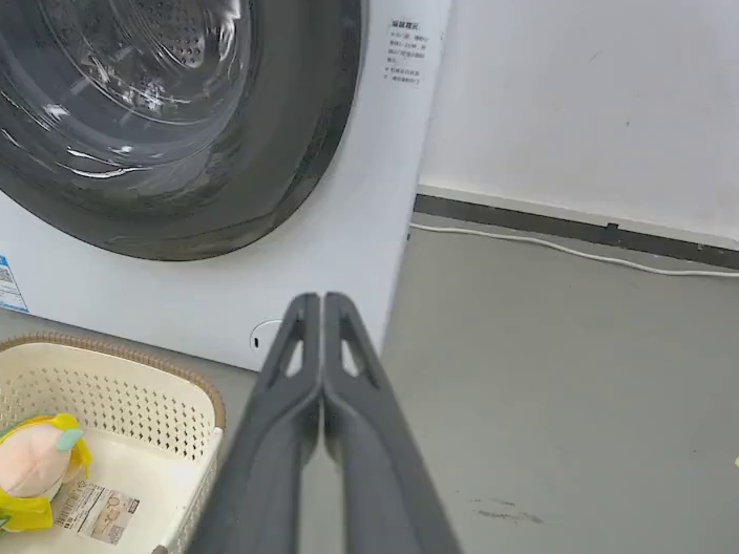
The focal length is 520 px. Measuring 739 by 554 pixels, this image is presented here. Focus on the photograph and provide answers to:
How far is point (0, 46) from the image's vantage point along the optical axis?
48.6 cm

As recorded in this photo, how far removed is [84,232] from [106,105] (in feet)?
0.47

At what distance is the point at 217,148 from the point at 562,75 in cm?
69.0

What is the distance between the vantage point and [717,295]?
1.02m

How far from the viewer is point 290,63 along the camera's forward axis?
0.40m

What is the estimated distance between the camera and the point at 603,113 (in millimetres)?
951

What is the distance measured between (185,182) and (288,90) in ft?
0.49

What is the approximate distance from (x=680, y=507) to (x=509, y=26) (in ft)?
2.47

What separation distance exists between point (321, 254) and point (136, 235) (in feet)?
0.65

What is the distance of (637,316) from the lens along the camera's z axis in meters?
0.95

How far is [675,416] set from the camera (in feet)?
2.57

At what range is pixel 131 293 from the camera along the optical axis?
2.126ft

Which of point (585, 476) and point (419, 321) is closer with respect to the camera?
point (585, 476)

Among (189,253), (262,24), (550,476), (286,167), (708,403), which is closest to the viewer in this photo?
(262,24)

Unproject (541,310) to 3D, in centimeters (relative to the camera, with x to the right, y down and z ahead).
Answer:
(29.7, 5.7, 93.5)

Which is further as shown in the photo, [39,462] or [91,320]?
[91,320]

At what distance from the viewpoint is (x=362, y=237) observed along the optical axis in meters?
0.53

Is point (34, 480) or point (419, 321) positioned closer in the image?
point (34, 480)

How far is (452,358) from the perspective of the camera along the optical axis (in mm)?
820

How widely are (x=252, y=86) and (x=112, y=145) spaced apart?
8.41 inches

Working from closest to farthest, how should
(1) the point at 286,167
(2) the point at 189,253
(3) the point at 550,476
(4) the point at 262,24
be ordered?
1. (4) the point at 262,24
2. (1) the point at 286,167
3. (2) the point at 189,253
4. (3) the point at 550,476

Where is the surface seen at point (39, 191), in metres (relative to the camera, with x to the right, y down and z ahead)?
(-0.357, -0.094, 0.521)

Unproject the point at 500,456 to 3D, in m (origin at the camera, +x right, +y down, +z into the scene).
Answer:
(0.170, 0.236, 0.695)
